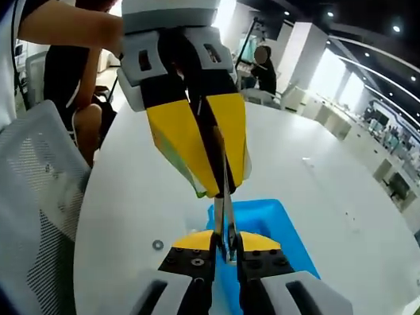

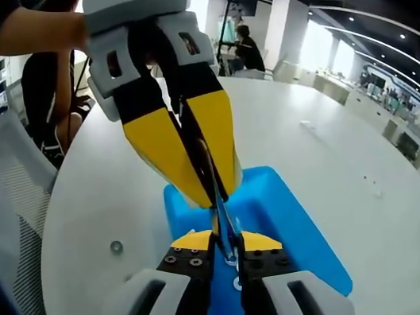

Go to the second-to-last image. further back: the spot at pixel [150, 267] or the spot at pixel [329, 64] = The spot at pixel [329, 64].
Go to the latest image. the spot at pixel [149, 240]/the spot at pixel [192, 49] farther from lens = The spot at pixel [149, 240].
